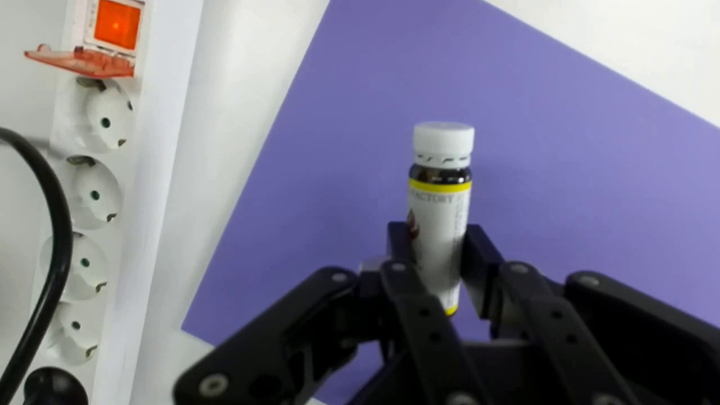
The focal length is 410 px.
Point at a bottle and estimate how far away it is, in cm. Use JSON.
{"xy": [441, 208], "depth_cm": 15.1}
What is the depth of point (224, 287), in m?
0.261
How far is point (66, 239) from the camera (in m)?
0.175
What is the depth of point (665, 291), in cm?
23.9
